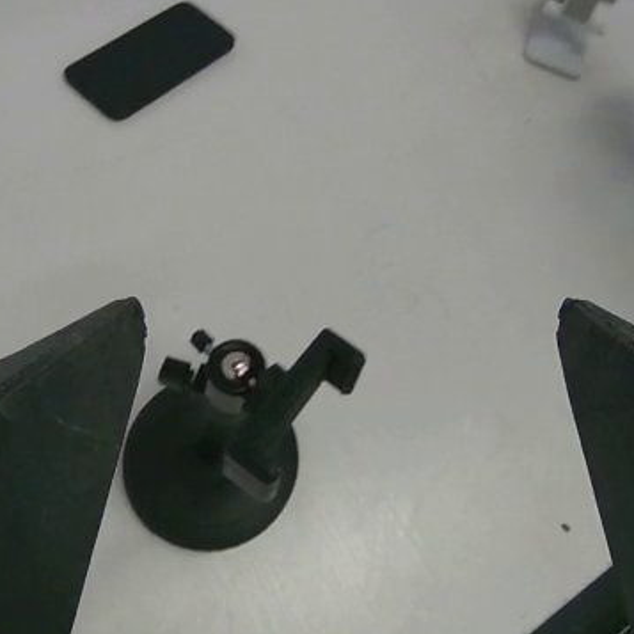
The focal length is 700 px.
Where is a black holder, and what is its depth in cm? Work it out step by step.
Pixel: (208, 503)
Edges: (164, 386), (298, 464)
Apparent size = sqrt((298 - 164)**2 + (464 - 386)**2) = 155 px
Physical size ~ 10.3 cm
Depth = focal length * physical size / apparent size = 700 * 10.3 / 155 = 46.5 cm
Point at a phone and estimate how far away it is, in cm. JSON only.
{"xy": [123, 77], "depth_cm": 59.6}
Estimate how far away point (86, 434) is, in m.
0.118
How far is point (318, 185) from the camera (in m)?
0.590
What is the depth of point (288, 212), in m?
0.569
